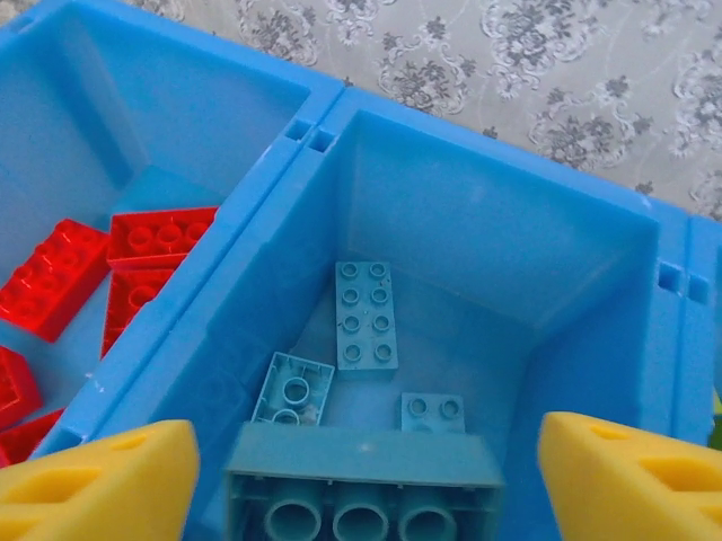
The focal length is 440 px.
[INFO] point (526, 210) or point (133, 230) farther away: Point (133, 230).
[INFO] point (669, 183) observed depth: 300 millimeters.
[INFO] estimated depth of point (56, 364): 232 millimeters.
